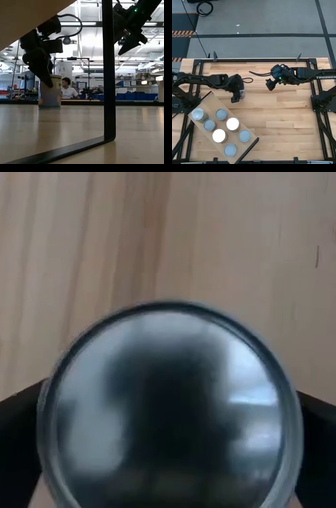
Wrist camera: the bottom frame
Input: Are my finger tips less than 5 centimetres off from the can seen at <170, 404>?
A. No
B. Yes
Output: B.
